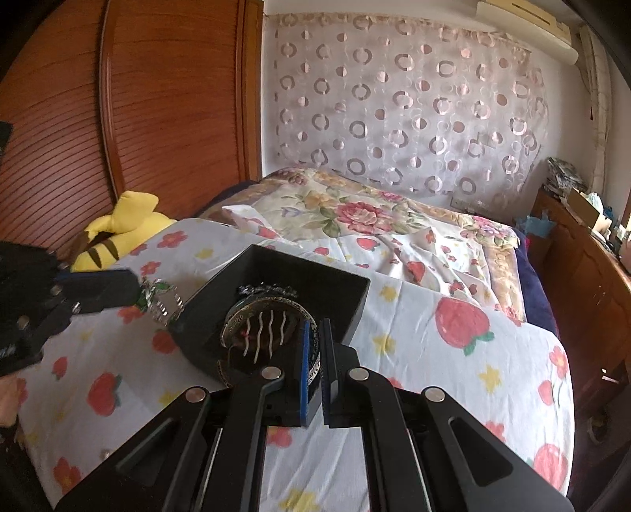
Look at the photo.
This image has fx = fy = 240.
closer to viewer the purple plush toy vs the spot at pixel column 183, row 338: Not in frame
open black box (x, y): column 347, row 287
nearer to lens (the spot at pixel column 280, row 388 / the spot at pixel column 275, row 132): The spot at pixel column 280, row 388
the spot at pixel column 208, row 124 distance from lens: 87 centimeters
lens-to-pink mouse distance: No pink mouse visible
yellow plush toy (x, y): column 118, row 228
